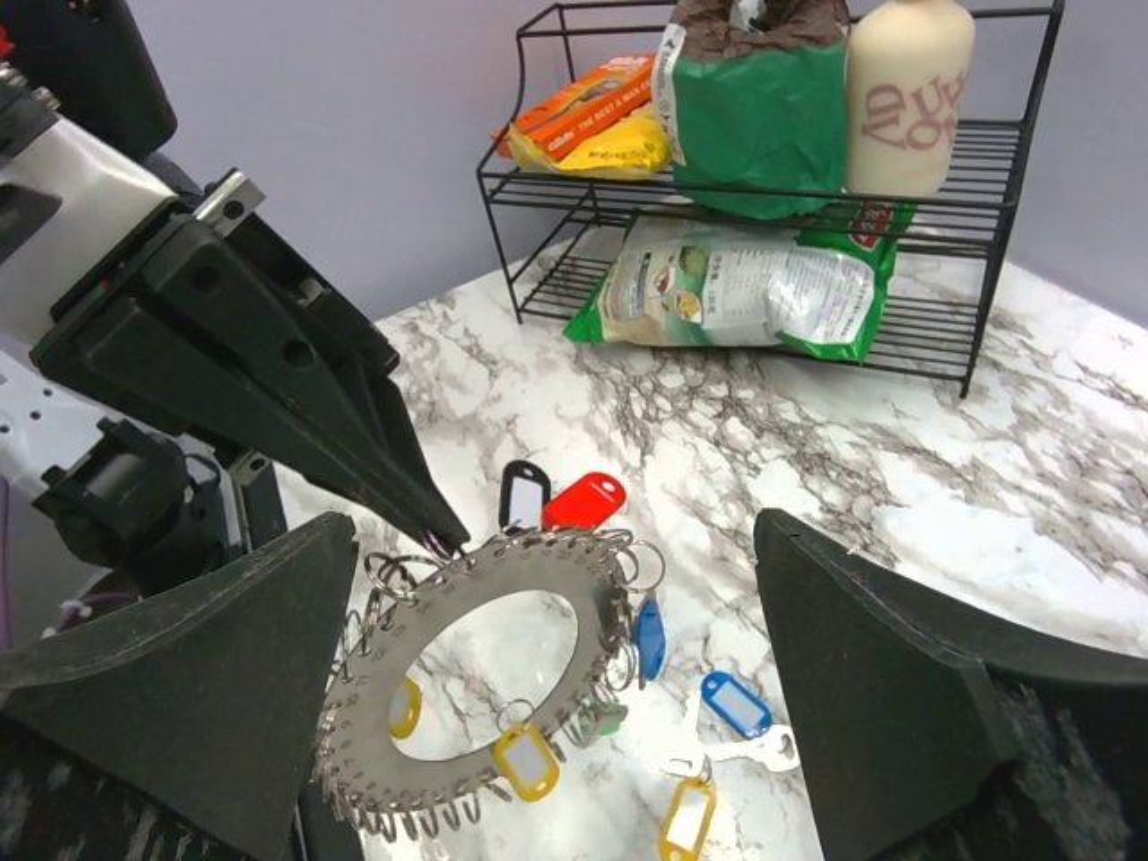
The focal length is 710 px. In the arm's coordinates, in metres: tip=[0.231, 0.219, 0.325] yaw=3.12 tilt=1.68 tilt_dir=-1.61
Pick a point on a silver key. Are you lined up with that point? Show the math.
Silver key: at (775, 748)
Going straight down, the gripper lands: below the picture
Offset right in the picture ~ 0.072 m
Offset up in the picture ~ 0.073 m
Picture right, in the arm's axes = (cos(yaw), sin(yaw)) = (cos(3.12), sin(3.12)) = (-1.000, 0.022)
Picture up, in the arm's axes = (-sin(yaw), cos(yaw)) = (-0.022, -1.000)
Move = offset right * picture right + offset up * picture up = 0.072 * (-1.000, 0.022) + 0.073 * (-0.022, -1.000) = (-0.074, -0.071) m
Goal = tip + move = (0.231, 0.219) + (-0.074, -0.071) = (0.157, 0.148) m
Length of the move = sqrt((-0.074)**2 + (-0.071)**2) = 0.103 m
Lined up (within 0.02 m)? 0.103 >= 0.02, so no
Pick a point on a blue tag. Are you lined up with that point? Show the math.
Blue tag: at (739, 707)
Going straight down, the gripper lands: below the picture
Offset right in the picture ~ 0.056 m
Offset up in the picture ~ 0.098 m
Picture right, in the arm's axes = (cos(yaw), sin(yaw)) = (cos(3.12), sin(3.12)) = (-1.000, 0.022)
Picture up, in the arm's axes = (-sin(yaw), cos(yaw)) = (-0.022, -1.000)
Move = offset right * picture right + offset up * picture up = 0.056 * (-1.000, 0.022) + 0.098 * (-0.022, -1.000) = (-0.058, -0.097) m
Goal = tip + move = (0.231, 0.219) + (-0.058, -0.097) = (0.173, 0.122) m
Length of the move = sqrt((-0.058)**2 + (-0.097)**2) = 0.113 m
Lined up (within 0.02 m)? 0.113 >= 0.02, so no
